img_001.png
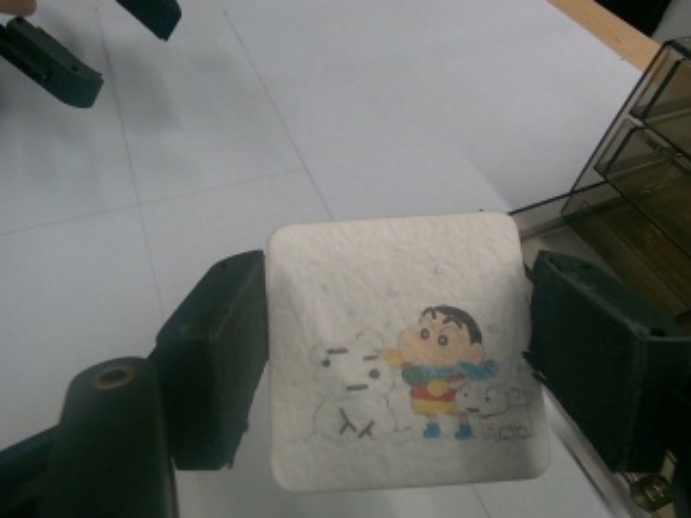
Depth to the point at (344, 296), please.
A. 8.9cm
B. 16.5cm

A

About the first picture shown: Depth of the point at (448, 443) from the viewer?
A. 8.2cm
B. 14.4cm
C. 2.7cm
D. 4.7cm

A

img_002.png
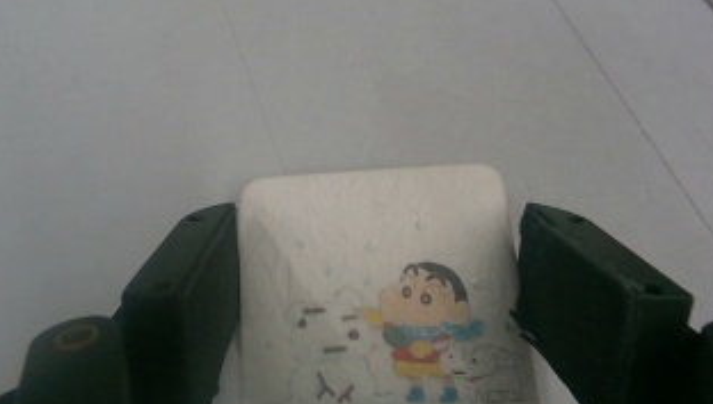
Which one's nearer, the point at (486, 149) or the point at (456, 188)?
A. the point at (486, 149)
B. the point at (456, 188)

B

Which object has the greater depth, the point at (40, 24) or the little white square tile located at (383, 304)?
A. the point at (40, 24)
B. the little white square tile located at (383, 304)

A

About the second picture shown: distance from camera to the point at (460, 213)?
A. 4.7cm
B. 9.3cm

B

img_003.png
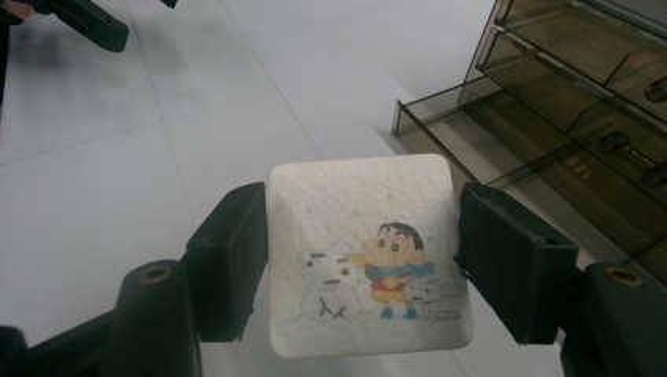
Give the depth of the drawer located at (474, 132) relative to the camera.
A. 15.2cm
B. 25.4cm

B

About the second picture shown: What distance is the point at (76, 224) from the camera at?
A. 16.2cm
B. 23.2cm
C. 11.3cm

C

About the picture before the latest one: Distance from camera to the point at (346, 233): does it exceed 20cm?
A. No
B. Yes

A

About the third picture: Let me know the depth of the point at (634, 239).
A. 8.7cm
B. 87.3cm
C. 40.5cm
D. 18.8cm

D

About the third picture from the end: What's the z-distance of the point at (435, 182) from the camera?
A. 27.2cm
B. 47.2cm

A

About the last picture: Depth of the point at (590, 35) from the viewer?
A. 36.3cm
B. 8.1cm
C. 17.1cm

C

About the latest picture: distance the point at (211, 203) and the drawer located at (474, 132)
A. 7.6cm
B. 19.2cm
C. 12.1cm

B

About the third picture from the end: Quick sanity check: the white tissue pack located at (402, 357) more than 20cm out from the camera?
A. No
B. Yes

A

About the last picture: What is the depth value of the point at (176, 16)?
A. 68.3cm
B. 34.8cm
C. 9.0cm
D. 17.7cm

B

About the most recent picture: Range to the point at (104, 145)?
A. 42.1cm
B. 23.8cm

B

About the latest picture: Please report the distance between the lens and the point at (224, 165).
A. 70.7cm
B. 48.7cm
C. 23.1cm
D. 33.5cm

C

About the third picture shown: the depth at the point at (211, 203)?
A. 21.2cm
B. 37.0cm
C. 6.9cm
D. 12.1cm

A

